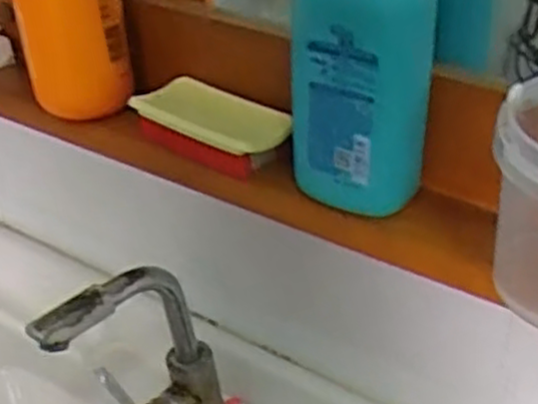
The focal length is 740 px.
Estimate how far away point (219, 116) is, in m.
0.604
